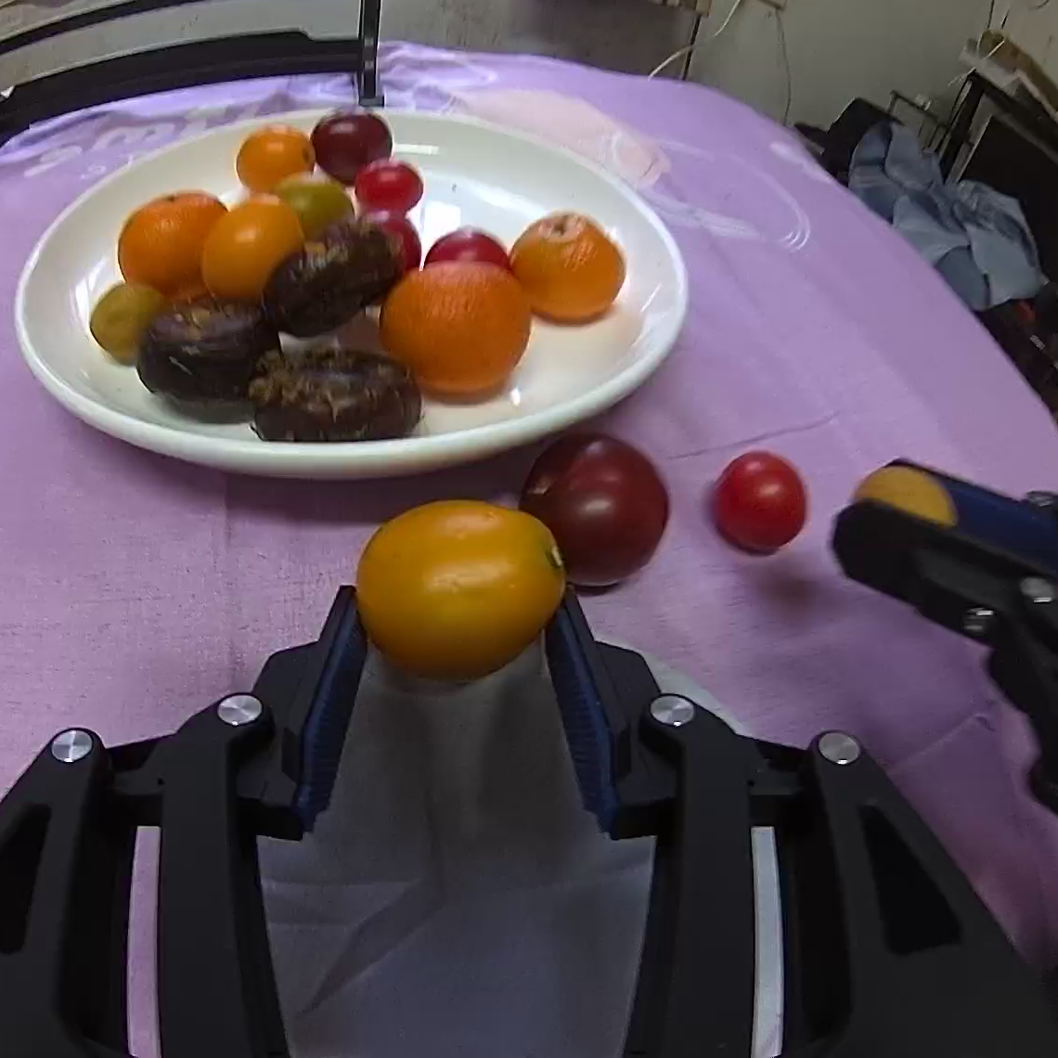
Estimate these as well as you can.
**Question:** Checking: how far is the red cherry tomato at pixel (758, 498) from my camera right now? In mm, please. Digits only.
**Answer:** 151

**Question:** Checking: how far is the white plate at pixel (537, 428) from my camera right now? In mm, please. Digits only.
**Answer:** 132

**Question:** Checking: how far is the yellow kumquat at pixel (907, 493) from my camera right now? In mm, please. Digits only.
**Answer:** 97

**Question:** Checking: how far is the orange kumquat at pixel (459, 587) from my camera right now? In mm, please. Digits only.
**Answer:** 103

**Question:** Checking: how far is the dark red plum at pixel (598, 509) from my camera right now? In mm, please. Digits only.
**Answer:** 130

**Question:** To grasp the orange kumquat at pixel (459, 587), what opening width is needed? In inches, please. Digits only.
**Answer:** 1.6

